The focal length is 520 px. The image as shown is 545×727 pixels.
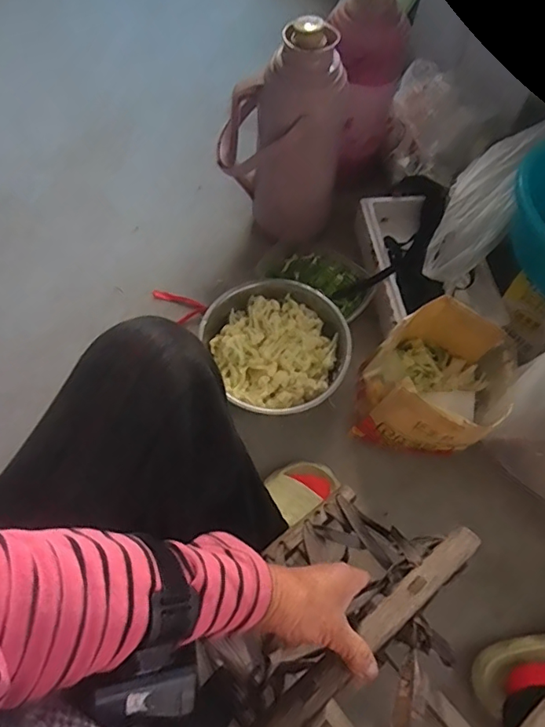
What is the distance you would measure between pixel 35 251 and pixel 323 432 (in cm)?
68.3

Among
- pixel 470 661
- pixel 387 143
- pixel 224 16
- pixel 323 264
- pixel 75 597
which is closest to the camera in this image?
pixel 75 597

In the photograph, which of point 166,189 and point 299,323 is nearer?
point 299,323

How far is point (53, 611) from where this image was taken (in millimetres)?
281

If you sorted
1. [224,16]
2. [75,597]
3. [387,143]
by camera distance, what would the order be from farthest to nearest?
[224,16] → [387,143] → [75,597]

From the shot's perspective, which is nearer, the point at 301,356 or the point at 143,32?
the point at 301,356

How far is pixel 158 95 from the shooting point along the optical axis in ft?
4.00

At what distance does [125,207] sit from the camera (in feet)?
3.53

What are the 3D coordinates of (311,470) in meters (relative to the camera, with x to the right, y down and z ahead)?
(0.060, 0.165, 0.794)

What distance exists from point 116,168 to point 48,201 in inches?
6.88

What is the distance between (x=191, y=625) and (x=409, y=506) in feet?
1.76

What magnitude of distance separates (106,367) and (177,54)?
1152mm

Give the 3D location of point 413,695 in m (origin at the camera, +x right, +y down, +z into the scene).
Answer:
(0.110, 0.260, 0.404)

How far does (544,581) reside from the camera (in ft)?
2.52

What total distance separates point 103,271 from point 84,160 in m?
0.30

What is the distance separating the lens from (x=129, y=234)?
102.5cm

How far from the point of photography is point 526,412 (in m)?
0.74

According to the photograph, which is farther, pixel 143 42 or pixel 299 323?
pixel 143 42

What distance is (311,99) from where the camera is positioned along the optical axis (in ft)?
2.58

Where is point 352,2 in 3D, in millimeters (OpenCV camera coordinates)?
(134, -604, 866)

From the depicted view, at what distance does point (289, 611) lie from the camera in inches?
15.35

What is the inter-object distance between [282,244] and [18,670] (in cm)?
82.3

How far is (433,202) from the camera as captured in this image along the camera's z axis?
1.01m
